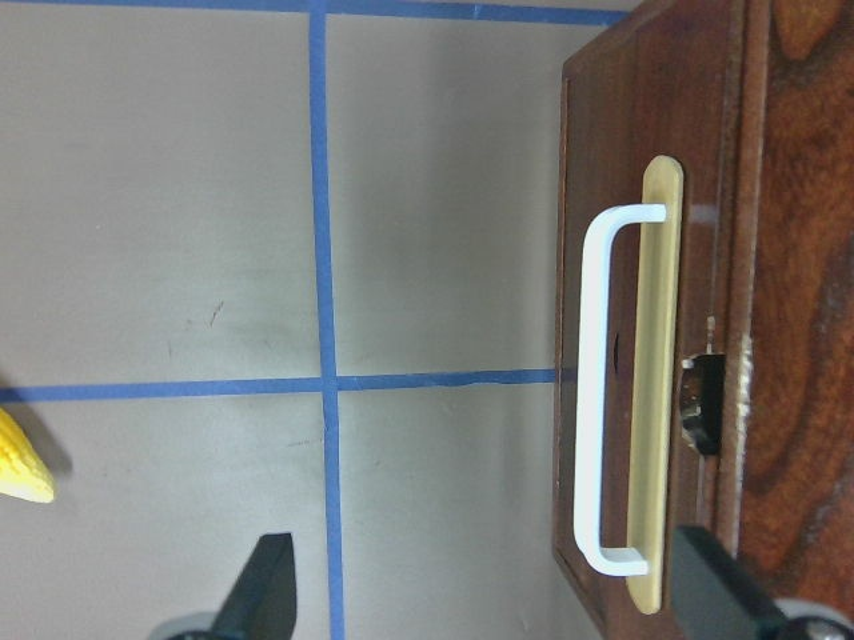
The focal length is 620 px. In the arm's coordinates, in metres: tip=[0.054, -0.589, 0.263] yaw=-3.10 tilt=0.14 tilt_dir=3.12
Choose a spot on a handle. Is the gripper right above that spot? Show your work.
Handle: at (621, 560)
Spot straight below the gripper: (399, 360)
Offset right in the picture: about 0.086 m
Offset up in the picture: about -0.067 m
Picture right, in the arm's axes = (cos(yaw), sin(yaw)) = (cos(-3.10), sin(-3.10)) = (-0.999, -0.042)
Picture up, in the arm's axes = (-sin(yaw), cos(yaw)) = (0.042, -0.999)
Move = offset right * picture right + offset up * picture up = 0.086 * (-0.999, -0.042) + (-0.067) * (0.042, -0.999) = (-0.089, 0.063) m
New position = tip + move = (0.054, -0.589) + (-0.089, 0.063) = (-0.035, -0.526) m
Length of the move = sqrt((-0.089)^2 + 0.063^2) = 0.109 m
Lined up (within 0.02 m)? 0.109 >= 0.02, so no
